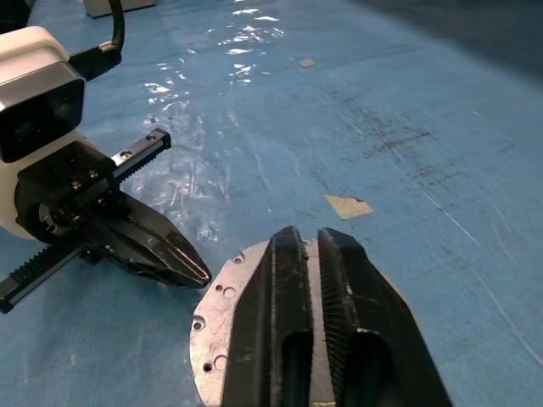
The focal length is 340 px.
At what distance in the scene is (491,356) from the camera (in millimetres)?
168

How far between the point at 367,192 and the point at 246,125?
139 millimetres

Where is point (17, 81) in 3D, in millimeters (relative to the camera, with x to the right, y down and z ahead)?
(-95, -47, 127)

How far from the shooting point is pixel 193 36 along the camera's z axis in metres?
0.516

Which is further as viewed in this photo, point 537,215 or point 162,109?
point 162,109

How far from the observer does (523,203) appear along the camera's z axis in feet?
0.773

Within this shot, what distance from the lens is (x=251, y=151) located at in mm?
299

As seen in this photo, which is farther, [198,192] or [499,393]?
[198,192]

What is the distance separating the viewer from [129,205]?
0.187 metres

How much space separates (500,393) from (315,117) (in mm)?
257

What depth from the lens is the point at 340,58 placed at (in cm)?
43.2

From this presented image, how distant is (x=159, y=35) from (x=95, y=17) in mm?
185

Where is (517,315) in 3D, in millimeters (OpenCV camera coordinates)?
(138, 61, 181)

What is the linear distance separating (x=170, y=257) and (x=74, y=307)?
0.085 metres

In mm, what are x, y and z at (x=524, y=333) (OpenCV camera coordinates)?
(136, 68, 175)

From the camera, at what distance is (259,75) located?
40.8 cm

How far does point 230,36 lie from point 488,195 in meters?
0.423

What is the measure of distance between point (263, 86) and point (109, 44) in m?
0.237

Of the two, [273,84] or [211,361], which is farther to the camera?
[273,84]

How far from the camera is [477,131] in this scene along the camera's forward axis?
30.1 cm

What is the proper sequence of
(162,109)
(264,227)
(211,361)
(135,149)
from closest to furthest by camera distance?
1. (211,361)
2. (135,149)
3. (264,227)
4. (162,109)

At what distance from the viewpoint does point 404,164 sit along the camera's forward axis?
0.901ft

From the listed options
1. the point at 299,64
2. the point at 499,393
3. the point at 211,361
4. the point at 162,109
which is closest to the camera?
the point at 211,361
